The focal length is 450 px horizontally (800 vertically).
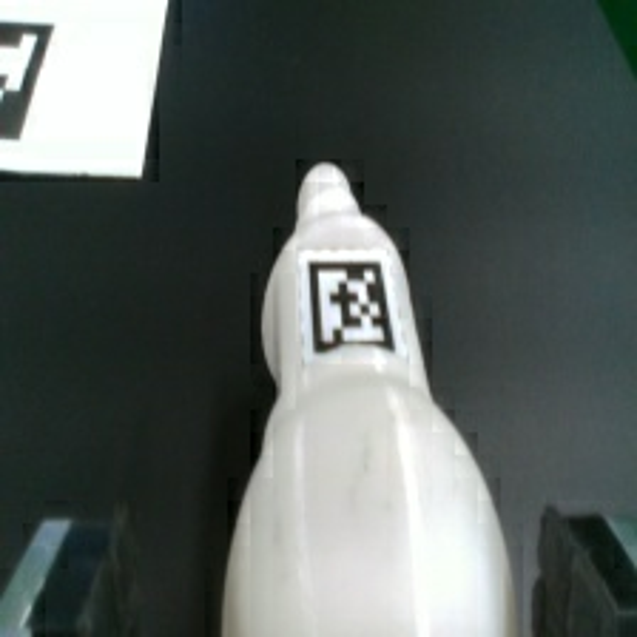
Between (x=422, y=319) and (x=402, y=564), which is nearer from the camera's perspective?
(x=402, y=564)

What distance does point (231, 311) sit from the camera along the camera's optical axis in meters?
0.161

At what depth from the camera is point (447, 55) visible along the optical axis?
0.237m

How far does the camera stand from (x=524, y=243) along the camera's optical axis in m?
0.187

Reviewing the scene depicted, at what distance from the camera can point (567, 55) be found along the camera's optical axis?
0.246 m

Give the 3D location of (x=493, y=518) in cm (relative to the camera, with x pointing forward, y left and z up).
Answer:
(8.5, -3.2, -2.2)

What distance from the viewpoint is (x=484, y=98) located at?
0.225m

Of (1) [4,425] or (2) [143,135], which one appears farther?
(2) [143,135]

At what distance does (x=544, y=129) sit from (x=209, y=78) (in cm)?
16.2

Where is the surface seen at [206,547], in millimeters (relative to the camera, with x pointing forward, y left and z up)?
(129, 34, -38)

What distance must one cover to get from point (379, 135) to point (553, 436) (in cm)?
10.2

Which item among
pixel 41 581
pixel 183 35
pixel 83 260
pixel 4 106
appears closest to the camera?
pixel 41 581

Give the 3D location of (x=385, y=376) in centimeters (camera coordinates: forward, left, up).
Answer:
(9.4, -1.3, -0.7)

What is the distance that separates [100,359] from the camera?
5.88 inches

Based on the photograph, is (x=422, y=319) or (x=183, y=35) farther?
(x=183, y=35)

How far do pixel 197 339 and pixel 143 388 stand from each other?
0.019 metres

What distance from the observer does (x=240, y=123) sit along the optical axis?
20.1cm

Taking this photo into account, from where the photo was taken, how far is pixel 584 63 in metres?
0.244

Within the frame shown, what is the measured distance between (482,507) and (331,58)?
6.78 inches

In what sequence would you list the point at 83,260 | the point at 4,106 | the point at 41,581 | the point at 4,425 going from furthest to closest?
the point at 4,106 → the point at 83,260 → the point at 4,425 → the point at 41,581

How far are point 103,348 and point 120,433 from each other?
0.83 inches

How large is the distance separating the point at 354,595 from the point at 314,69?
177 mm

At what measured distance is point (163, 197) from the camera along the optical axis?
0.590 feet
